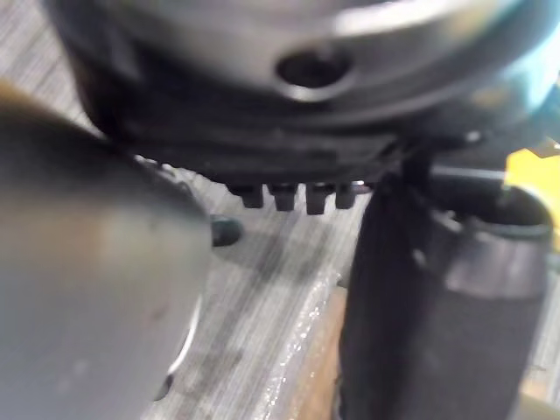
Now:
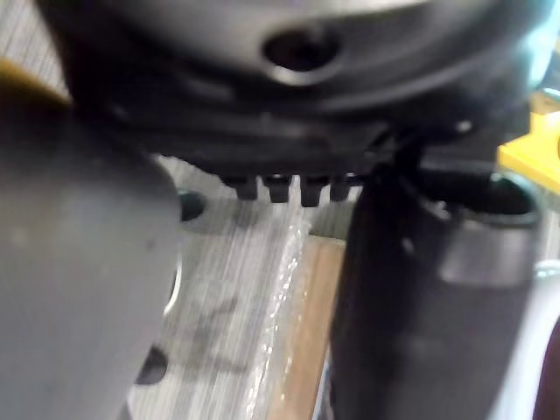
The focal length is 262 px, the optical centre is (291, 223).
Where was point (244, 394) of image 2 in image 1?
out of view
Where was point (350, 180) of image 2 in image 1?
on the gripper
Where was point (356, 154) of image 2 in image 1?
on the gripper
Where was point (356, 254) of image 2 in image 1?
on the gripper
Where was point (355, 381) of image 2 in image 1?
on the gripper
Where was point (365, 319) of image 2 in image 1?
on the gripper
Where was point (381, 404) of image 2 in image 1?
on the gripper
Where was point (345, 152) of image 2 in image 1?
on the gripper
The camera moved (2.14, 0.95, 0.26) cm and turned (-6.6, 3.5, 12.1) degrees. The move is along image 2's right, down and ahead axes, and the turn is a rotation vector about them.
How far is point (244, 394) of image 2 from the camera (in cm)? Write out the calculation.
Same point in image 1: out of view, so can't triangulate
Depth by eye ≈ 67.7 cm
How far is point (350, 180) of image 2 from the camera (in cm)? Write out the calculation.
Same point in image 1: it moves with the camera, so can't triangulate
Depth by eye ≈ 10.4 cm
